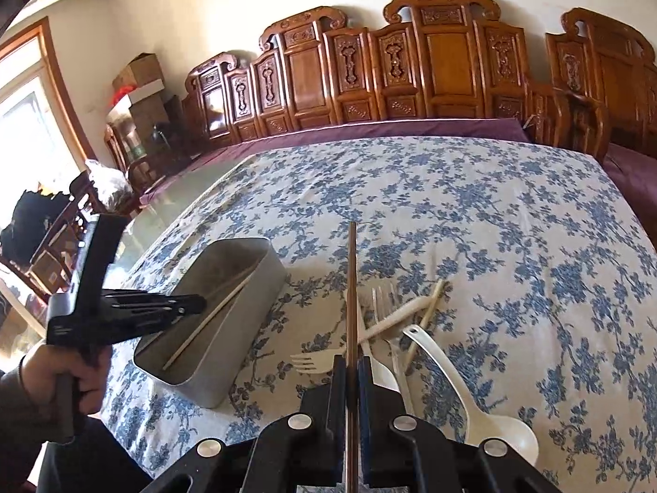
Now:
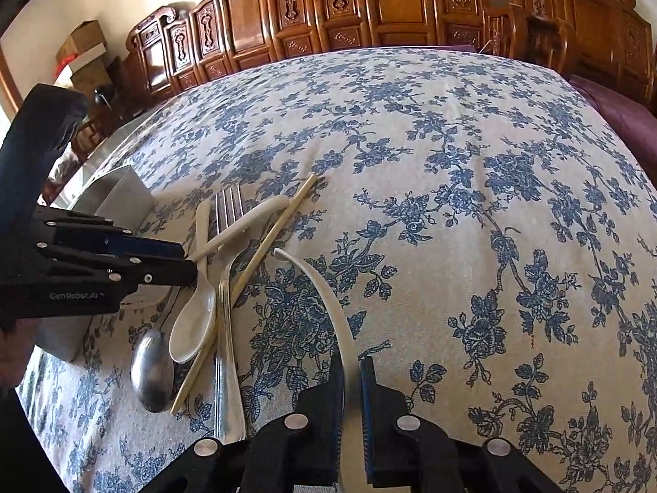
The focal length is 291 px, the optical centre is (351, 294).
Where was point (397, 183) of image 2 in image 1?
[499, 291]
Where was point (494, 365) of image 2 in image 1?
[560, 406]
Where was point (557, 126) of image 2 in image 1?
[598, 230]
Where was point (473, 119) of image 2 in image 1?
[540, 230]
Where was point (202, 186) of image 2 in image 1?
[339, 271]
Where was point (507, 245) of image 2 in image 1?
[566, 336]
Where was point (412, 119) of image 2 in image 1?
[499, 230]
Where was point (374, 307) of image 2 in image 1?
[497, 378]
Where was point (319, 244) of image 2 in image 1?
[457, 335]
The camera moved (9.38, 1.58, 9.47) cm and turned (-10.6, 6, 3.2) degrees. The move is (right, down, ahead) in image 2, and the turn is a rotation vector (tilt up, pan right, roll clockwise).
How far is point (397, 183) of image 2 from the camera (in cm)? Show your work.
Match in image 1: (499, 291)
Lens distortion: too large to triangulate
Depth ≈ 19.7 cm
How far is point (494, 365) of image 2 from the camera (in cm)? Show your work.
Match in image 1: (560, 406)
Lens distortion: too large to triangulate
Depth ≈ 12.4 cm
